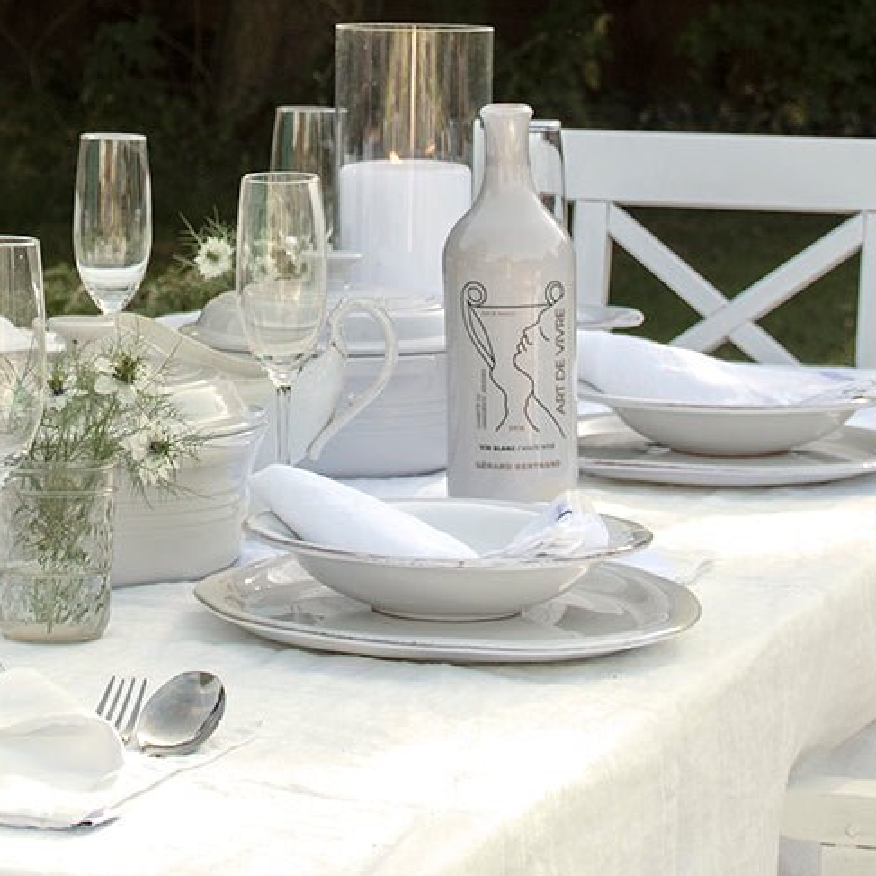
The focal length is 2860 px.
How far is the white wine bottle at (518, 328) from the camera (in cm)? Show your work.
Edges: (510, 105), (510, 503)
True size: about 31.5 cm
Size in pixels = 503 - 105 = 398 px
Distance from the camera = focal length * true size / size in pixels = 2860 * 31.5 / 398 = 226.4 cm
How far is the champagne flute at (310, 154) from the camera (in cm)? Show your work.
Edges: (330, 106), (330, 245)
True size: about 13.0 cm
Size in pixels = 245 - 106 = 139 px
Distance from the camera = focal length * true size / size in pixels = 2860 * 13.0 / 139 = 267.5 cm
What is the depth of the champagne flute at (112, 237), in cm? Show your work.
Edges: (112, 133), (112, 318)
True size: about 15.8 cm
Size in pixels = 318 - 133 = 185 px
Distance from the camera = focal length * true size / size in pixels = 2860 * 15.8 / 185 = 244.3 cm
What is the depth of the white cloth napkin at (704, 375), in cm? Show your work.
Edges: (578, 377), (839, 387)
True size: about 25.5 cm
Size in pixels = sqrt((839 - 578)^2 + (387 - 377)^2) = 261 px
Distance from the camera = focal length * true size / size in pixels = 2860 * 25.5 / 261 = 279.4 cm
